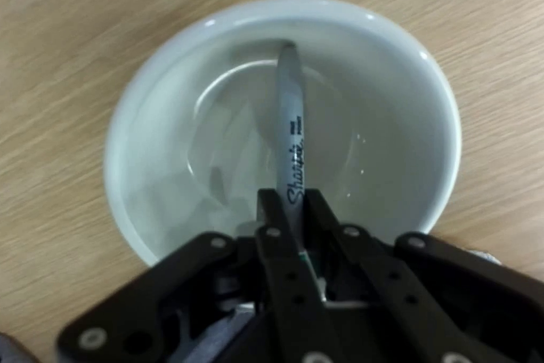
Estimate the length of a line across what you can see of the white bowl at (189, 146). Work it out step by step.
Real size ≈ 12.0 cm
Edges: (106, 141), (456, 108)
Size in pixels = sqrt((456 - 106)^2 + (141 - 108)^2) = 352 px
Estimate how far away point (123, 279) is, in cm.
25.1
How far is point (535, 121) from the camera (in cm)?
19.9
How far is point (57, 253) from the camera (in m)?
0.24
